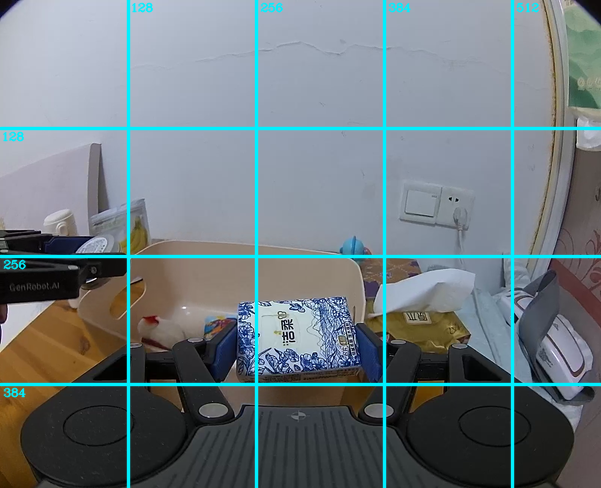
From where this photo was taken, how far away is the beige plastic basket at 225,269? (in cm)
38.5
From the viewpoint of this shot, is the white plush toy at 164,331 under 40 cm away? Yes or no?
Yes
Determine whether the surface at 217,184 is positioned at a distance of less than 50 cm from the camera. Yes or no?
No
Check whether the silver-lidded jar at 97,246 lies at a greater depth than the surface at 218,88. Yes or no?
No
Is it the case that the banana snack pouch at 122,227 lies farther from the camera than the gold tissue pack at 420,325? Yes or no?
Yes
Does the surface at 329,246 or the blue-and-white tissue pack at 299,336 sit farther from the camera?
surface at 329,246
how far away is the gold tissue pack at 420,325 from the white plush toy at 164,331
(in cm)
30.7
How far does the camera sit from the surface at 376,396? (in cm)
6.4
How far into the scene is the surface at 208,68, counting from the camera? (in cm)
47.5
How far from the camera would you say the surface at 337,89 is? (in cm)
47.2
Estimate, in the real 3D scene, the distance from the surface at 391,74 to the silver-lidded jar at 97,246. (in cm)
55.9
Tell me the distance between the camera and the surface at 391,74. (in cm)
43.7
